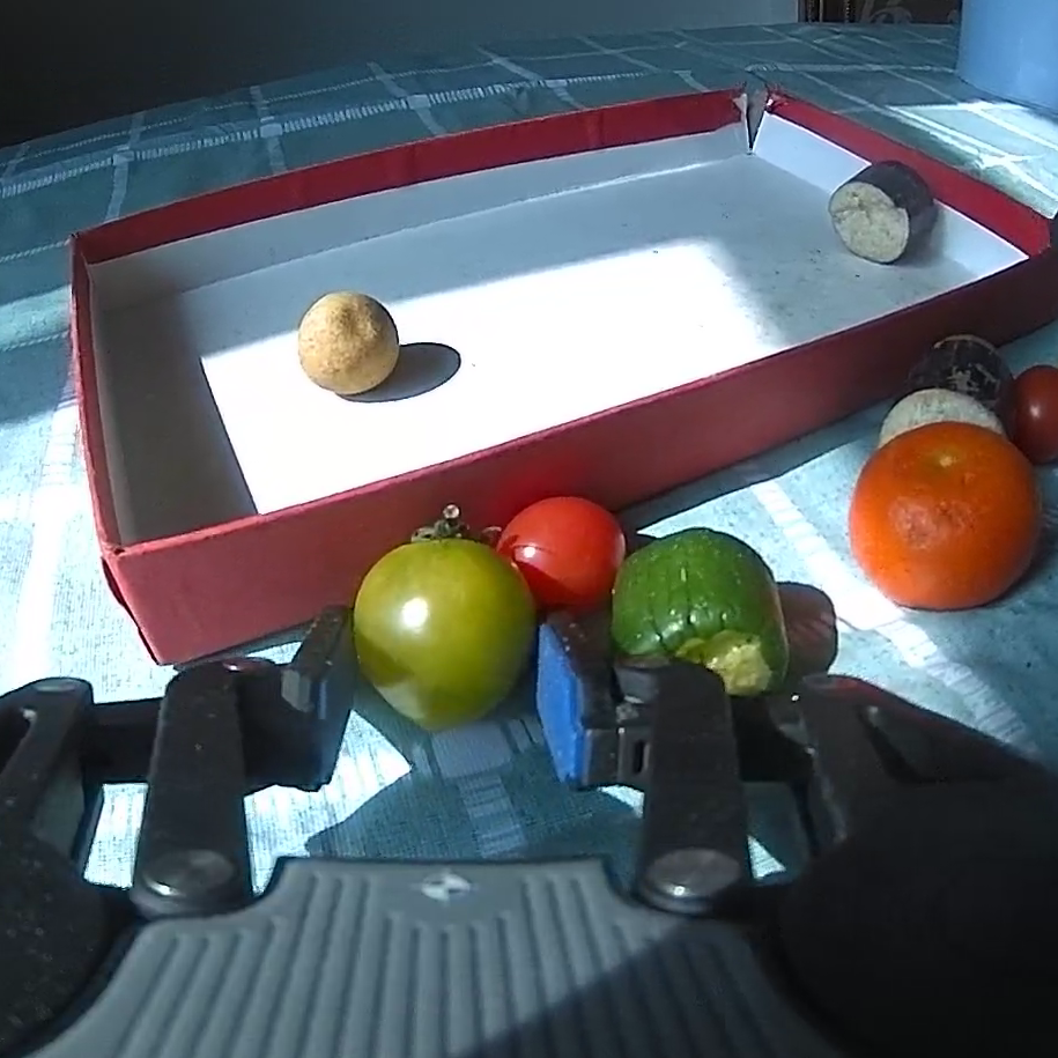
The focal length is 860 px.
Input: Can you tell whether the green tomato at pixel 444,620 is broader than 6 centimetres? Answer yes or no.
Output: no
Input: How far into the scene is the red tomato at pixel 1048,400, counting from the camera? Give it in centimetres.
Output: 18.9 centimetres
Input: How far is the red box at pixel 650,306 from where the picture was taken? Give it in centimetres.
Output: 28.0 centimetres
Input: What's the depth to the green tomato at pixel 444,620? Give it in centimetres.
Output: 14.1 centimetres
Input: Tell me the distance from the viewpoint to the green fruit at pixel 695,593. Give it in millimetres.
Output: 141 millimetres
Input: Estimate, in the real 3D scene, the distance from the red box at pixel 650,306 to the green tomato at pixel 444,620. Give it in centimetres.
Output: 17.0 centimetres
